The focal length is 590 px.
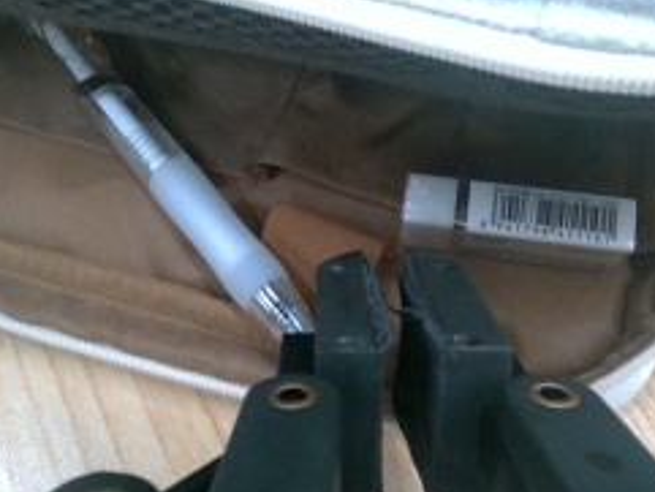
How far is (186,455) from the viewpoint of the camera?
118 millimetres

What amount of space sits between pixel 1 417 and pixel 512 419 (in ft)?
0.359

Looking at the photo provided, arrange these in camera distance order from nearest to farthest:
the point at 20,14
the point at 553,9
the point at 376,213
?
the point at 553,9
the point at 20,14
the point at 376,213

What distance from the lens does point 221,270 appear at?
0.401ft

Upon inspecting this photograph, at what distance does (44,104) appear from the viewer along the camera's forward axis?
0.153 m

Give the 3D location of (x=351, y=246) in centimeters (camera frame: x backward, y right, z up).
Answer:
(-11.3, 0.5, 0.0)

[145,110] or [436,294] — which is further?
[145,110]

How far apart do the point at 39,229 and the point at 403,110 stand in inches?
3.61

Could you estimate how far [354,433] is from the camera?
69 mm

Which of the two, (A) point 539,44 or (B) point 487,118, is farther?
(B) point 487,118

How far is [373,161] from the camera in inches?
5.43

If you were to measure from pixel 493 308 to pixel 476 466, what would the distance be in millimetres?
56

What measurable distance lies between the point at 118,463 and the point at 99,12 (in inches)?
3.35

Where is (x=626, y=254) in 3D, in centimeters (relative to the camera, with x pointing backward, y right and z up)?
(-11.2, 5.7, -0.2)

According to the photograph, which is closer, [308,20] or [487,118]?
[308,20]

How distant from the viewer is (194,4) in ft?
0.272

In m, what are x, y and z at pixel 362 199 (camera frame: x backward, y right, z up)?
(-0.132, 0.008, 0.010)

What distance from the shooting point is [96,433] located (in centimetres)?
12.2

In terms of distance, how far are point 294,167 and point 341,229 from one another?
0.069 ft

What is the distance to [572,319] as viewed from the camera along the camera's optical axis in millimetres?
119

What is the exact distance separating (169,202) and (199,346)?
0.106 ft

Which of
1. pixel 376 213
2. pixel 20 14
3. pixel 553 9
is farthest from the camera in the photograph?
pixel 376 213

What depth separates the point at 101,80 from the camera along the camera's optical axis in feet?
0.478
